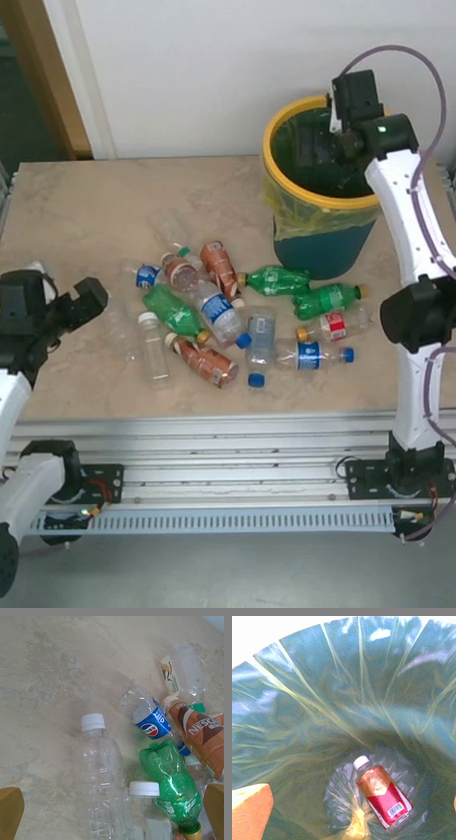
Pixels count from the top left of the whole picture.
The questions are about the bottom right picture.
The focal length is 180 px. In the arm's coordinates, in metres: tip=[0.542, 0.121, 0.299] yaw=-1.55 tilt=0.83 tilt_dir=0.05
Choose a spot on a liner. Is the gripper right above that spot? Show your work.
Liner: pixel (307, 723)
Spot straight below the gripper: (368, 795)
Gap right in the image ≈ -0.061 m
Gap up in the image ≈ 0.068 m
Image right, in the arm's axes = (cos(yaw), sin(yaw)) = (cos(-1.55), sin(-1.55)) = (0.021, -1.000)
Image up, in the arm's axes = (-sin(yaw), cos(yaw)) = (1.000, 0.021)
Move = gap right × image right + gap up × image up = -0.061 × (0.021, -1.000) + 0.068 × (1.000, 0.021) = (0.067, 0.062) m
New position = tip + move = (0.542, 0.121) + (0.067, 0.062) = (0.609, 0.183) m
Length of the move = √(0.067² + 0.062²) = 0.091 m
Lined up (within 0.02 m)? 0.091 ≥ 0.02, so no
